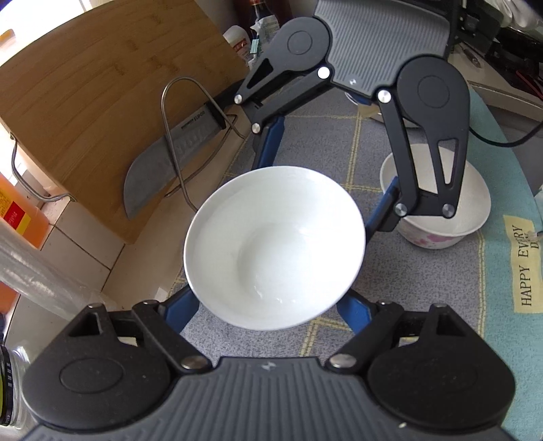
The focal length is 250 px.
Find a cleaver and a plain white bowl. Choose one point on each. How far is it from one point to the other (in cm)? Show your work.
Cleaver: at (151, 170), depth: about 24.4 cm
Plain white bowl: at (276, 244), depth: about 17.5 cm
Offset across the image: about 14.8 cm
Depth offset = 24.4 - 17.5 = 6.9 cm
Distance = sqrt(offset across the image^2 + depth offset^2) = sqrt(14.8^2 + 6.9^2) = 16.3 cm
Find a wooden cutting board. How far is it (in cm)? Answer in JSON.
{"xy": [80, 103], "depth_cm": 17.6}
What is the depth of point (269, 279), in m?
0.16
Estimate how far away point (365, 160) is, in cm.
29.4
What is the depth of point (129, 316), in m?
0.09
